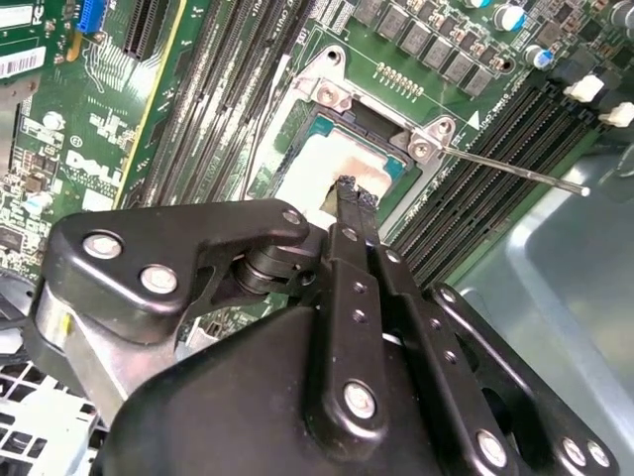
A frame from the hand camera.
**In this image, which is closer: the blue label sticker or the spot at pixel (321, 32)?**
This image doesn't seem to have a blue label sticker in it.

